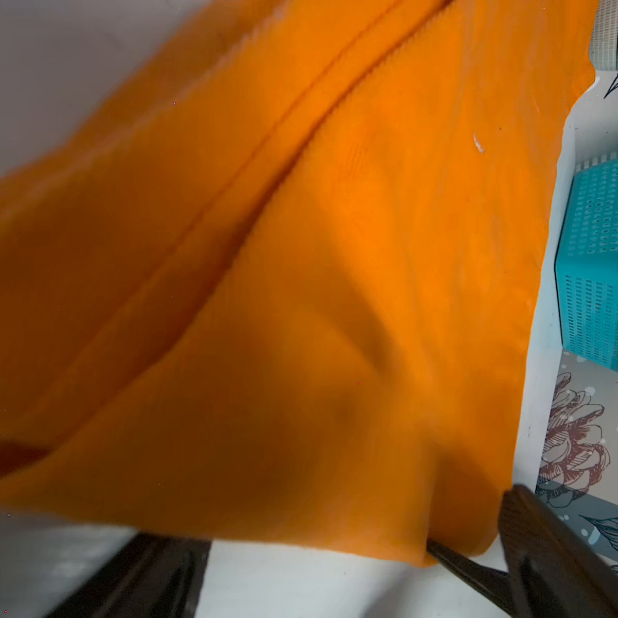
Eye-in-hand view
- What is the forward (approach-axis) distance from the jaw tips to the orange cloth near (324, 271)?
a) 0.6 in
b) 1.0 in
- b
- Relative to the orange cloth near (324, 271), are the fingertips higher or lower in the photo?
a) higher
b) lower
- b
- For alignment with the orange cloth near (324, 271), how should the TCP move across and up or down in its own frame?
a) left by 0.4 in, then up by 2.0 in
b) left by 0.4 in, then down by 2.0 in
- a
